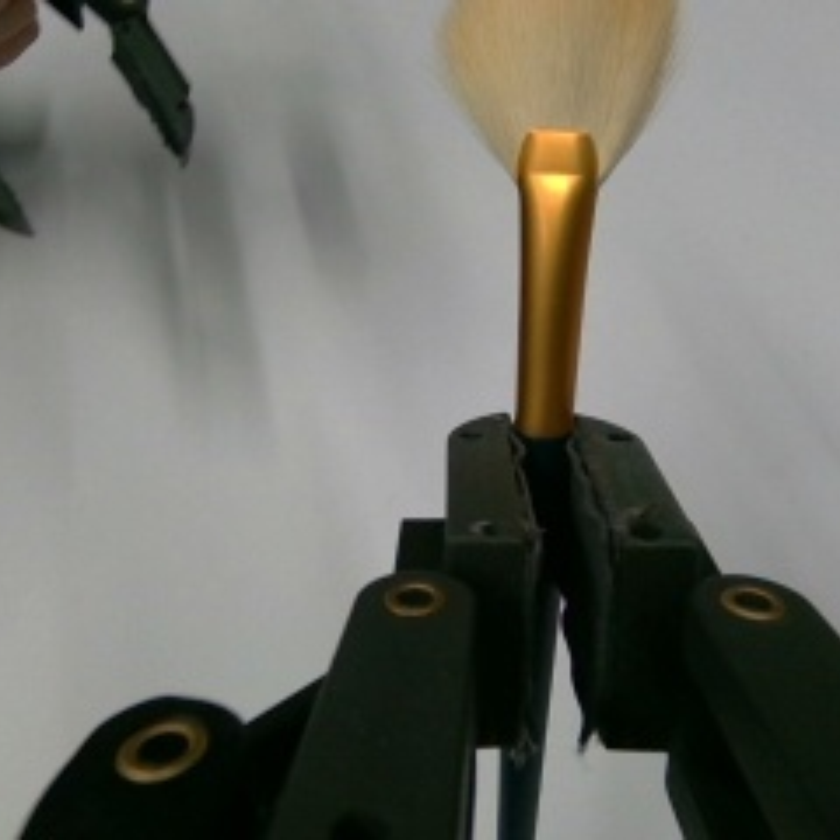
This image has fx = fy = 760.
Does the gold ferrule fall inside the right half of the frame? Yes
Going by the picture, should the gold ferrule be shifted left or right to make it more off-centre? Right
